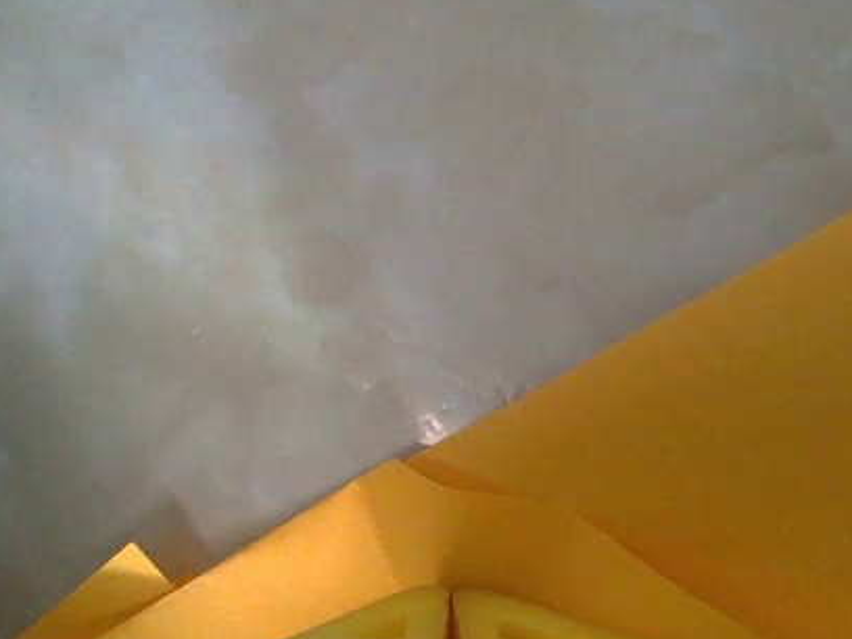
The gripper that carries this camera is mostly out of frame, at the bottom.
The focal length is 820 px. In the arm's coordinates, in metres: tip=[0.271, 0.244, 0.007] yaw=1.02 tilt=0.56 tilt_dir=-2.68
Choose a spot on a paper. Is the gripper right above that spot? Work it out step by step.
Paper: at (796, 433)
Where the gripper would land: (465, 628)
Gap right in the image ~ 0.034 m
Gap up in the image ~ 0.028 m
Image right, in the arm's axes = (cos(yaw), sin(yaw)) = (cos(1.02), sin(1.02)) = (0.523, 0.852)
Image up, in the arm's axes = (-sin(yaw), cos(yaw)) = (-0.852, 0.523)
Move = gap right * image right + gap up * image up = 0.034 * (0.523, 0.852) + 0.028 * (-0.852, 0.523) = (-0.006, 0.044) m
Goal = tip + move = (0.271, 0.244) + (-0.006, 0.044) = (0.265, 0.288) m
Distance to move = sqrt((-0.006)**2 + 0.044**2) = 0.044 m
Lined up (within 0.02 m)? 0.044 >= 0.02, so no
